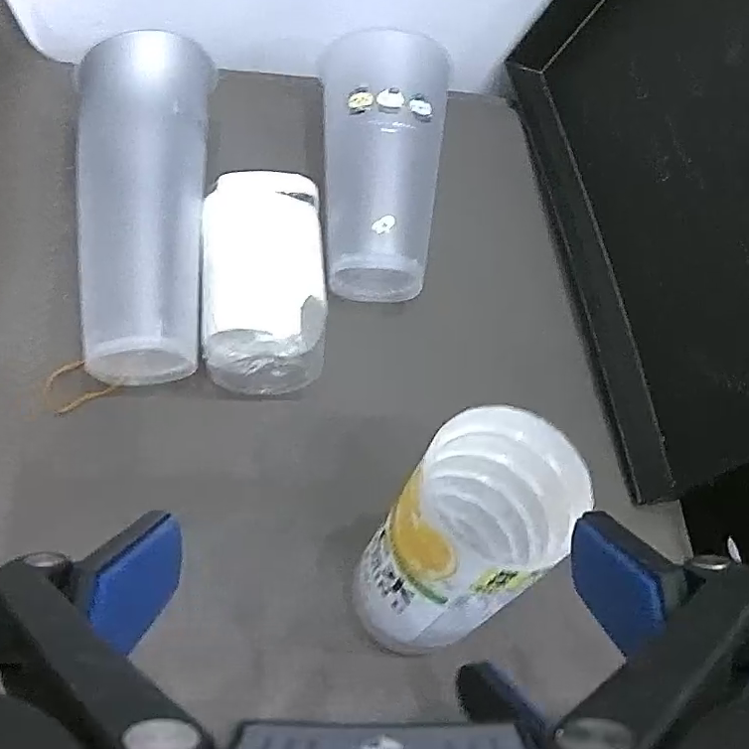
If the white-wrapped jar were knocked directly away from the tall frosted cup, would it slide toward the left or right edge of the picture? right
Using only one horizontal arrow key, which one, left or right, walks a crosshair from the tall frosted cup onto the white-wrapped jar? right
